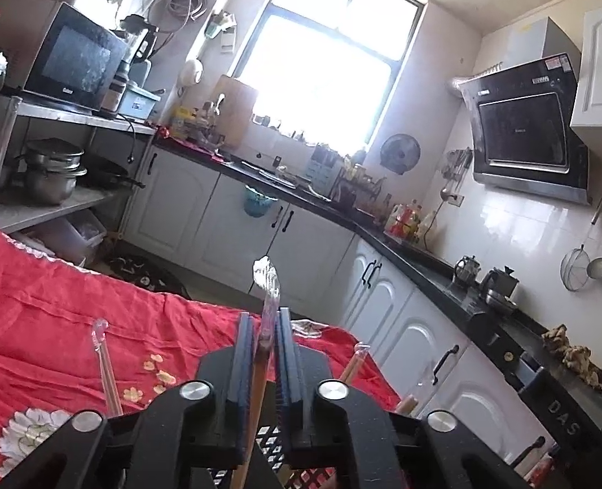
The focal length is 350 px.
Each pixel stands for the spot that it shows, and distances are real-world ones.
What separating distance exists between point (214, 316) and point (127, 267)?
1391 millimetres

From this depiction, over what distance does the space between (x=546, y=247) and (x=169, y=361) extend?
1.486 meters

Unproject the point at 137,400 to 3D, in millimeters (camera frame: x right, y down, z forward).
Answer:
(-169, 166, 312)

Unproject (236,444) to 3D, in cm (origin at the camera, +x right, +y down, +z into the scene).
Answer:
(-1.2, 4.2, 6.4)

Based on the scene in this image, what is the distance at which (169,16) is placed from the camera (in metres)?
1.655

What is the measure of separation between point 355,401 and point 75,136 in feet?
6.468

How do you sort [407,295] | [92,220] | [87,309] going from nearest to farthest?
[87,309] → [407,295] → [92,220]

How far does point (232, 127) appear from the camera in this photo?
220.7cm

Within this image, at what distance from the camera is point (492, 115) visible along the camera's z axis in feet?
5.039

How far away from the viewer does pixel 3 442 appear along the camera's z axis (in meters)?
0.170

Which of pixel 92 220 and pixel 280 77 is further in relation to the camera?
pixel 280 77

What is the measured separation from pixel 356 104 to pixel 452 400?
7.148 ft

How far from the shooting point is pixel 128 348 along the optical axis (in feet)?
1.262

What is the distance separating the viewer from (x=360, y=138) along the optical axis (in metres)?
2.459

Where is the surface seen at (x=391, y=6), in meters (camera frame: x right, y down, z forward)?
(0.798, -1.923, 2.294)

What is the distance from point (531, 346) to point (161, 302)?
96.8 cm

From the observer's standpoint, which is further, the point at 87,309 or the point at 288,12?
the point at 288,12

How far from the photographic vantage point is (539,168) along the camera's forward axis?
4.176 feet

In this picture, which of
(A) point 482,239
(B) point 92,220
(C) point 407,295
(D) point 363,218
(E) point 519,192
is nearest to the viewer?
(C) point 407,295

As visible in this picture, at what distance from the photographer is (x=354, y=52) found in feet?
7.676

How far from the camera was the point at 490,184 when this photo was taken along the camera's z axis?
1770 millimetres

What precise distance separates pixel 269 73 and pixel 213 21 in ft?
1.890

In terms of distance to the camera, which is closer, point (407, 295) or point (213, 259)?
point (407, 295)
